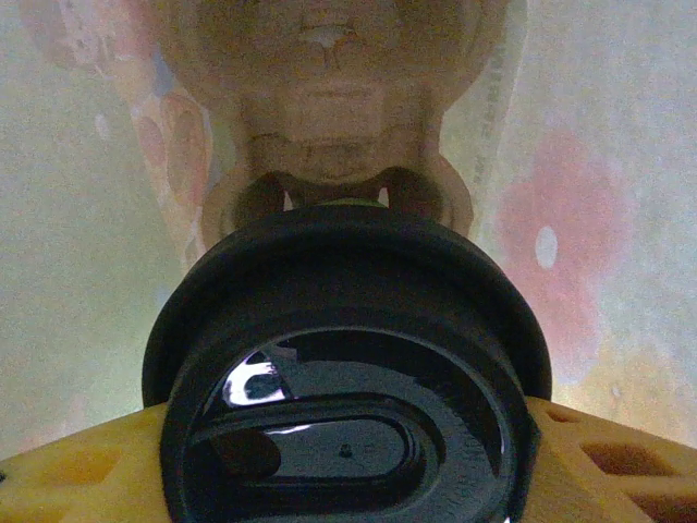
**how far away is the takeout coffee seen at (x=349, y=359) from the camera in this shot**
approx. 0.070 m

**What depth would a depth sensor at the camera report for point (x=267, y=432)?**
approx. 0.076 m

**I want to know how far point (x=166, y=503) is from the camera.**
approx. 0.080 m

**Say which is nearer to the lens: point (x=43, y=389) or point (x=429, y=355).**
point (x=429, y=355)

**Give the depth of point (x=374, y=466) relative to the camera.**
approx. 0.082 m

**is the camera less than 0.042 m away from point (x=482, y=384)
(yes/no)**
no

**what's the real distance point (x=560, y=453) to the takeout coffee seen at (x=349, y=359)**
approx. 0.038 m

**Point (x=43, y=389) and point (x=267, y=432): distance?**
approx. 0.224 m

